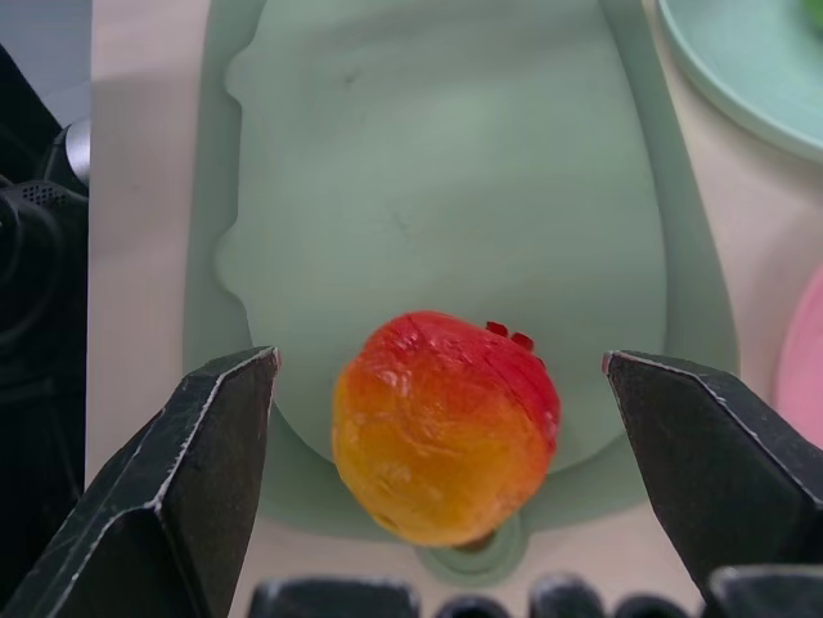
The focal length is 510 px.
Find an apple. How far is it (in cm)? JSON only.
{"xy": [444, 425], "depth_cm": 12.8}
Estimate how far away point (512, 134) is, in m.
0.218
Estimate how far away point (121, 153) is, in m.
0.236
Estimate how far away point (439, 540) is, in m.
0.135
